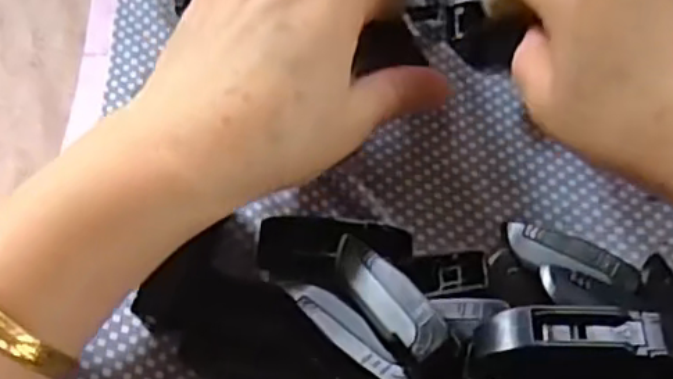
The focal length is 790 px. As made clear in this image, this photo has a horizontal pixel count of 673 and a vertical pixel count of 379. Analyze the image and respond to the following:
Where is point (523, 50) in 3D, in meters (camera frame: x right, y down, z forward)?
(0.072, -0.053, 0.305)

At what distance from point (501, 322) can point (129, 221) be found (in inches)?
4.54

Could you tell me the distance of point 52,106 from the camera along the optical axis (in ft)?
1.115

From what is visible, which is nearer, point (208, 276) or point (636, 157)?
point (636, 157)

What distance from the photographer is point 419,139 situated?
32.5cm

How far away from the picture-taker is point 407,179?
1.033 ft

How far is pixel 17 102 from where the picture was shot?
0.339 m

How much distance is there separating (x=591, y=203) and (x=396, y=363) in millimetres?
115

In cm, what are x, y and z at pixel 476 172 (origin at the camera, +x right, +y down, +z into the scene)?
(5.6, -0.7, 31.6)

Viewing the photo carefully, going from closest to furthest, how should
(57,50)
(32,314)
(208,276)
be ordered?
(32,314)
(208,276)
(57,50)

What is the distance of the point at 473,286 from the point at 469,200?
0.183 feet

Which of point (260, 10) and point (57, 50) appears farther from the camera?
point (57, 50)

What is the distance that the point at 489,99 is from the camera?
334mm

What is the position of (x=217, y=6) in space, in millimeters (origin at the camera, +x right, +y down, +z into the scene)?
(-39, -61, 273)

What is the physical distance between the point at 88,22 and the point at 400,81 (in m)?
0.152

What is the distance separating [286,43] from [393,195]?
8.0 centimetres

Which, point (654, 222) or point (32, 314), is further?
point (654, 222)

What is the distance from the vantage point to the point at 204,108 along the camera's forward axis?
9.56 inches

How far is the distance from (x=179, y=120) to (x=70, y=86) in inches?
5.00

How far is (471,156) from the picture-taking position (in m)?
0.320

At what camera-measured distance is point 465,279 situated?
26.4cm

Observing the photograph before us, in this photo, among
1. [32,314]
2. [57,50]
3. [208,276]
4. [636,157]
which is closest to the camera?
[32,314]

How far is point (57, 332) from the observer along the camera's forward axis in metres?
0.233
